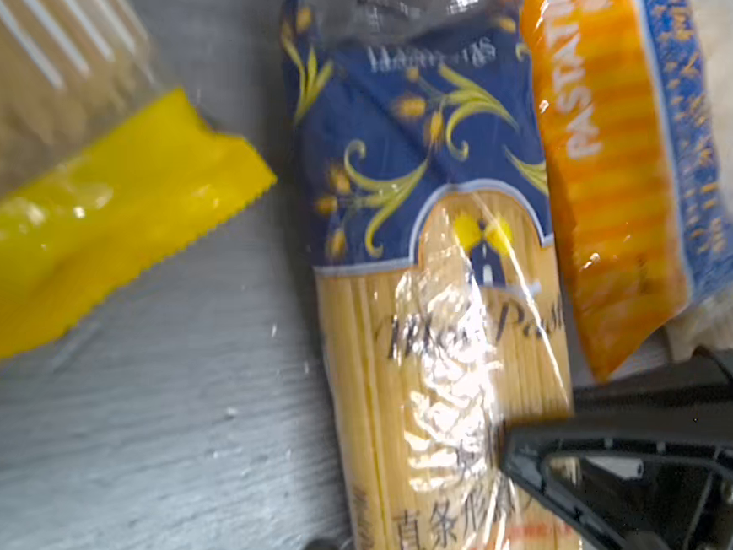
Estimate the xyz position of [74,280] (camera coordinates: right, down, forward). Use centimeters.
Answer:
(-5.8, 0.1, 13.1)

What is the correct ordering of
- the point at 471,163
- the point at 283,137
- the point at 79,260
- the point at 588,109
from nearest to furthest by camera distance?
the point at 79,260 → the point at 471,163 → the point at 283,137 → the point at 588,109

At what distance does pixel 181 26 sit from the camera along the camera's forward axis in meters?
0.159

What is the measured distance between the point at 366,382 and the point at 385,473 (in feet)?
0.085

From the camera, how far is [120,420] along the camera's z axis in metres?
0.156

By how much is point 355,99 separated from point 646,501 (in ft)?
0.514

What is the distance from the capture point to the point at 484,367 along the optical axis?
0.165m

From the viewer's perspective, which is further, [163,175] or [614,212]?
[614,212]

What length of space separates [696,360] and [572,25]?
0.128 metres

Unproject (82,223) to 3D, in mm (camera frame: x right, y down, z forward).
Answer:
(-56, -10, 129)

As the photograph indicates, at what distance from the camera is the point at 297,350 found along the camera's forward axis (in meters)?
0.183

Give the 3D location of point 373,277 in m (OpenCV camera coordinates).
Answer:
(0.003, 0.000, 0.156)

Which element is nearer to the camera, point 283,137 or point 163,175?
point 163,175

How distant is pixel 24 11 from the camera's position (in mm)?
119

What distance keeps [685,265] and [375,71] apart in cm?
16.0

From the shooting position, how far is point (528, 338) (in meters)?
0.166

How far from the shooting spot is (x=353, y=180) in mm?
152

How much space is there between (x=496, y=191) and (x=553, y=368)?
0.056m

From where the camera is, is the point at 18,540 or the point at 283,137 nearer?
the point at 18,540

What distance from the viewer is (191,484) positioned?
16.7 cm

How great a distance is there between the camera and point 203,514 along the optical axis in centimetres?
16.9

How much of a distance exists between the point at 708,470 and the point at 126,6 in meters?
0.189

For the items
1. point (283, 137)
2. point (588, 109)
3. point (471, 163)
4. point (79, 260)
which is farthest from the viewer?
point (588, 109)
